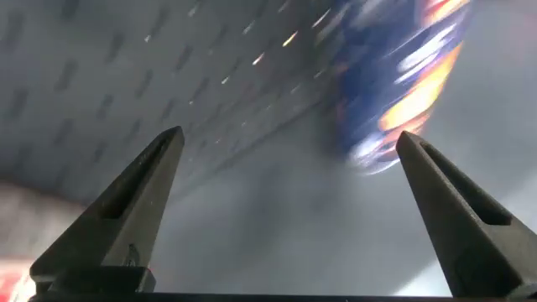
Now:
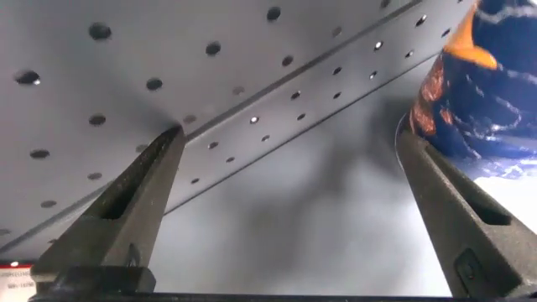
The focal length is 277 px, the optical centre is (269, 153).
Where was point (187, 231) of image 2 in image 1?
[202, 197]
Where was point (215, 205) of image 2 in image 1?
[221, 178]
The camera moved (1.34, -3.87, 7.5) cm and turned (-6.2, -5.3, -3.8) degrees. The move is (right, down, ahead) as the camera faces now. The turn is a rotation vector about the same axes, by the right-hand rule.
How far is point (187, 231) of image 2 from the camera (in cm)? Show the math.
Same point in image 1: (202, 197)
Lens distortion: small
Corrected for the turn = (202, 197) rotated by (6.2, 5.3, 3.8) degrees = (227, 163)
Shift in y = 163 − 231 = -68 px
Pixels from centre = 163 − 153 = 10 px
Depth = (focal length × move down − pixels from centre × move ahead) ÷ shift = (277 × (-3.87) − 10 × 7.5) ÷ (-68) = (-1071.99 − 75) ÷ (-68) = -1146.99 ÷ (-68) = 16.9 cm
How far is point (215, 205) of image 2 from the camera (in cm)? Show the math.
Same point in image 1: (221, 178)
Lens distortion: small
Corrected for the turn = (221, 178) rotated by (6.2, 5.3, 3.8) degrees = (247, 145)
Shift in y = 145 − 205 = -60 px
Pixels from centre = 145 − 153 = -8 px
Depth = (focal length × move down − pixels from centre × move ahead) ÷ shift = (277 × (-3.87) − (-8) × 7.5) ÷ (-60) = (-1071.99 − (-60)) ÷ (-60) = -1011.99 ÷ (-60) = 16.9 cm
